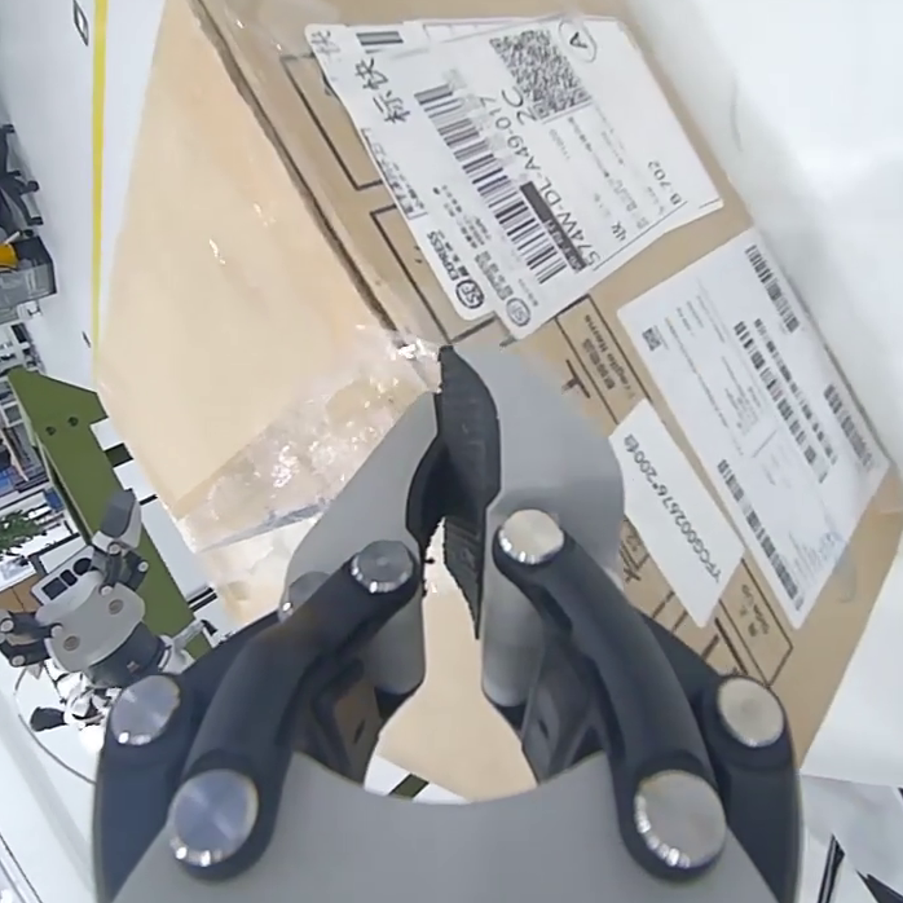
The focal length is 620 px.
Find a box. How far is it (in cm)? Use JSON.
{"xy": [525, 195], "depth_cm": 15.8}
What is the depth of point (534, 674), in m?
0.084
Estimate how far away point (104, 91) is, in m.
2.312
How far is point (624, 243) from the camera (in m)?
0.171
